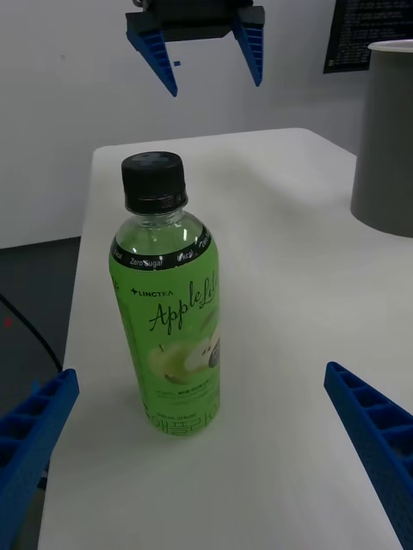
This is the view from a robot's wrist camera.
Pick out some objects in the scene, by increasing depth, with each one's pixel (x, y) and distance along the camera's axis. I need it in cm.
green plastic bottle: [163, 269]; 16.9 cm
gray bucket: [382, 198]; 48.2 cm
black poster: [356, 24]; 136.2 cm

